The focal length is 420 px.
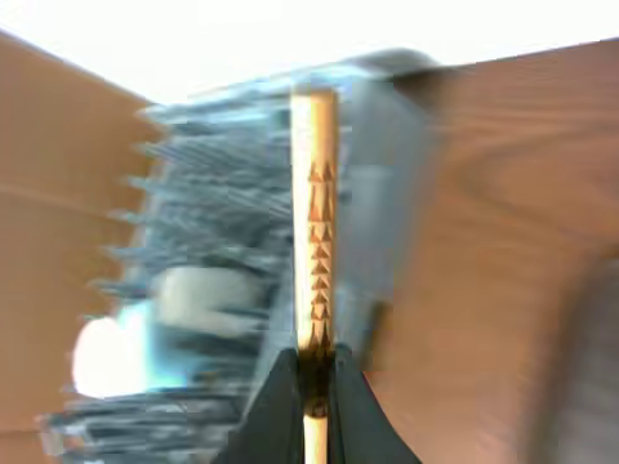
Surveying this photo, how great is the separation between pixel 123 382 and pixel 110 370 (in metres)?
0.073

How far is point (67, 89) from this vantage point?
2.150ft

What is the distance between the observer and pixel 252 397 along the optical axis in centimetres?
42.7

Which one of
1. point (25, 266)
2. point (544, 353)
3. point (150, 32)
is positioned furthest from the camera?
point (25, 266)

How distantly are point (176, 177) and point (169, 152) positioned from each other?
0.037 m

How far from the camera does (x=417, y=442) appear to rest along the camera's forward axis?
30.8 cm

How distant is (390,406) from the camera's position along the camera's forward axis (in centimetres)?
33.2

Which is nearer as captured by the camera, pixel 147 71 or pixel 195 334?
pixel 195 334

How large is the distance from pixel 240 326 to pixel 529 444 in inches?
10.78

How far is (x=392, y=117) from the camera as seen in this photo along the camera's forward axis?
0.341 metres

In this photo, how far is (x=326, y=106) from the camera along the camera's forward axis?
68mm

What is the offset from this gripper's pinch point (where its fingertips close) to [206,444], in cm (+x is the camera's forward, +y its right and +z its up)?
(35.7, -11.1, -19.6)

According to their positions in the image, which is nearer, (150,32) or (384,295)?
(384,295)

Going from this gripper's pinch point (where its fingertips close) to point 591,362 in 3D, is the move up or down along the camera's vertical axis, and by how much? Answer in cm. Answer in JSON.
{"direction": "down", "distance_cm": 4.3}

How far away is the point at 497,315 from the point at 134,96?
0.659 m

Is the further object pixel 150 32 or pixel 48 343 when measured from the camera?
pixel 48 343

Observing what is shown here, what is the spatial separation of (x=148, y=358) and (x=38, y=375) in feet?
1.331

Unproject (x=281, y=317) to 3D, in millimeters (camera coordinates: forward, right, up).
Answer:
(421, -28, -86)

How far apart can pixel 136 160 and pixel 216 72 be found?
0.297 m

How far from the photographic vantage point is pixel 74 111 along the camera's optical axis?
2.186 ft

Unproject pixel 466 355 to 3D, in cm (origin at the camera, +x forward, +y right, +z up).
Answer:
(30.0, 11.2, -8.8)

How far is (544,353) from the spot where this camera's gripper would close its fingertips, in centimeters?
23.1

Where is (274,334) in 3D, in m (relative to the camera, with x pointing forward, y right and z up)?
(0.425, -0.036, -0.104)

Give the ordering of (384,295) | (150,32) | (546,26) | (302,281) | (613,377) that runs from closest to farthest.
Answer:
(302,281)
(613,377)
(546,26)
(384,295)
(150,32)

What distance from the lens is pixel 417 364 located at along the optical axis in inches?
12.78

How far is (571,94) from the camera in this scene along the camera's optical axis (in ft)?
0.960

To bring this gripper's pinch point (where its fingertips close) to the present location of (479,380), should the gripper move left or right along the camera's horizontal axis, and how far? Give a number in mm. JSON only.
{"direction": "right", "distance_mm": 118}
